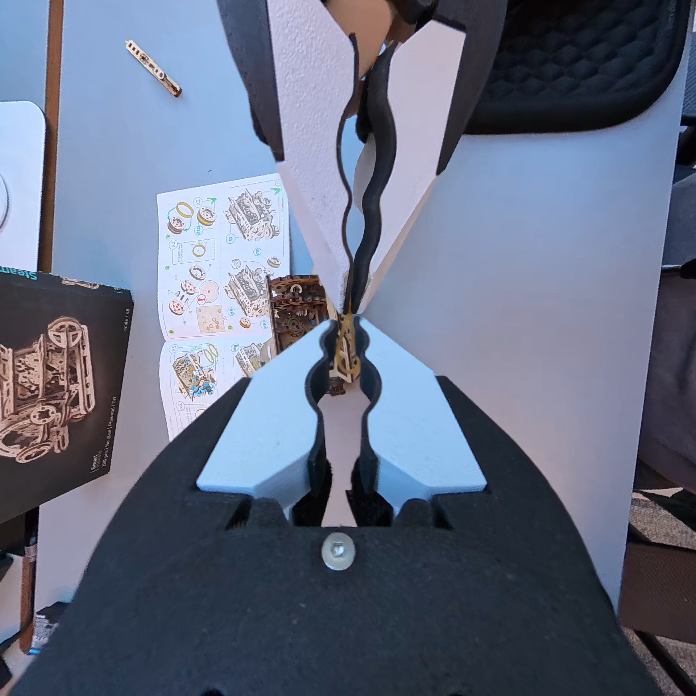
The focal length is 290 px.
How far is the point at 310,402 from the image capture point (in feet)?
0.281

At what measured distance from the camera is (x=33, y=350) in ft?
0.746

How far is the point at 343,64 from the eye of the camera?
91 millimetres

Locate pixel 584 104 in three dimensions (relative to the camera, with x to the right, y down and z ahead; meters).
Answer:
(0.172, -0.177, 0.212)

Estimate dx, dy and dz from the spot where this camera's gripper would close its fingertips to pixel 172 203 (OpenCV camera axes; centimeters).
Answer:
(-17.8, -13.3, 14.4)

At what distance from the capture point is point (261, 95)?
0.090 m

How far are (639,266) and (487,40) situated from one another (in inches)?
8.67

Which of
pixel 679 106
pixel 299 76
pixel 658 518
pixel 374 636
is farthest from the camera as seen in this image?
pixel 658 518

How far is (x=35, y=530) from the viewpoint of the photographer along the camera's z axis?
0.343m

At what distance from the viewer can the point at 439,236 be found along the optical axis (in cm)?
25.0

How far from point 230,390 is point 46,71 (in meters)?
0.492

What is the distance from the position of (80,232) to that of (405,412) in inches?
16.30

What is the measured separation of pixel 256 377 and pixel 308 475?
1.52 inches

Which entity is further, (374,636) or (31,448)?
(31,448)

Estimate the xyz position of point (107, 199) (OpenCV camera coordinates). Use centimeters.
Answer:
(-25.6, -15.8, 31.1)

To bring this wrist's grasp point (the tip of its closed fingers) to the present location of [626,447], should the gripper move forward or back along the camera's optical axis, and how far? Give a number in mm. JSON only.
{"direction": "forward", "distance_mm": 74}

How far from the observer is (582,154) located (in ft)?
0.751

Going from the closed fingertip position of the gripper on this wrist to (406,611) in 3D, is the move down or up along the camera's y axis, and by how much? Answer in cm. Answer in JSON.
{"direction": "down", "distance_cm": 5.4}

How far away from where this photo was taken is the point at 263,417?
3.20 inches

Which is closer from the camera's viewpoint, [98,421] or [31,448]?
[31,448]

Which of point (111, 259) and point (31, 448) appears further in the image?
point (111, 259)

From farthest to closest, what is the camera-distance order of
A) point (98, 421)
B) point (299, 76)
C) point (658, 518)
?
point (658, 518), point (98, 421), point (299, 76)

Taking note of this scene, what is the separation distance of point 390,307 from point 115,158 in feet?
1.086

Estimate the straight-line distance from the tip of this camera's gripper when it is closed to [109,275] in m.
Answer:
0.307

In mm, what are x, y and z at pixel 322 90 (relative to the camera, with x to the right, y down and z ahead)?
(-8, -82, 93)

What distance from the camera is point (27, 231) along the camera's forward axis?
32.6cm

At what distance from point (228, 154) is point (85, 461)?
332 mm
